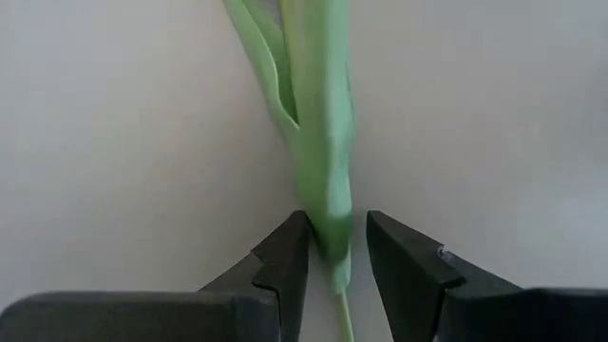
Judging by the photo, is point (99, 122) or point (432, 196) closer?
point (99, 122)

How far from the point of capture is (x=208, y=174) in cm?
10.1

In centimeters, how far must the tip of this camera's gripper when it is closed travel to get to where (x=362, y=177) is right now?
2.1

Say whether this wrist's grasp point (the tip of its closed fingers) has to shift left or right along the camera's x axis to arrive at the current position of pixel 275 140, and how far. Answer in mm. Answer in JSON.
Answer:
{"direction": "left", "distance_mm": 21}

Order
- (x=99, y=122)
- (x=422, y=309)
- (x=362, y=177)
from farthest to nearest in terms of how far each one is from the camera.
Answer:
(x=362, y=177), (x=99, y=122), (x=422, y=309)

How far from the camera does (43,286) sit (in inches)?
3.75

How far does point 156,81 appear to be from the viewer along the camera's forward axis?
0.094 metres

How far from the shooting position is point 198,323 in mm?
35

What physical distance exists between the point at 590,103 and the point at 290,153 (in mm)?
130

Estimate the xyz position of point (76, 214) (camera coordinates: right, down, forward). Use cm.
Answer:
(-7.1, 1.2, 9.4)

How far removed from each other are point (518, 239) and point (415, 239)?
8.3 cm

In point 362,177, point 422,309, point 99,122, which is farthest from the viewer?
point 362,177

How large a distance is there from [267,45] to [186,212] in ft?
0.196

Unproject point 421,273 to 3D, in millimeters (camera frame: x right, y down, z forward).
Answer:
(24, 21, 64)

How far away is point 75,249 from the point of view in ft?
0.314

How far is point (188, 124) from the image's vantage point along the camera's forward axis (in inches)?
3.86

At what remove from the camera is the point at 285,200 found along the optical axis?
0.353ft

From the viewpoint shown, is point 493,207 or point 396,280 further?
point 493,207

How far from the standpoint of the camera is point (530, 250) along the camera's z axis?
0.438 feet

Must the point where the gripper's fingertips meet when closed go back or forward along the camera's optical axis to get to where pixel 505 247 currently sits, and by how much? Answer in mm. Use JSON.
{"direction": "forward", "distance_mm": 21}

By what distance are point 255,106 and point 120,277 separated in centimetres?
7.1

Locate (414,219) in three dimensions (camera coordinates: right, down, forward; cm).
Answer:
(4.2, 1.8, 12.0)

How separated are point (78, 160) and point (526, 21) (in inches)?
6.53

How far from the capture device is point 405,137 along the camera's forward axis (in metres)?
0.114

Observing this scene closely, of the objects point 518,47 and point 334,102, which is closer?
point 334,102

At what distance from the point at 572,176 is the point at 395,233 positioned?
0.105m

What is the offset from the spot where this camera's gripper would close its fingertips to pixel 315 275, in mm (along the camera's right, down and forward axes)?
(-7, 18, 4)
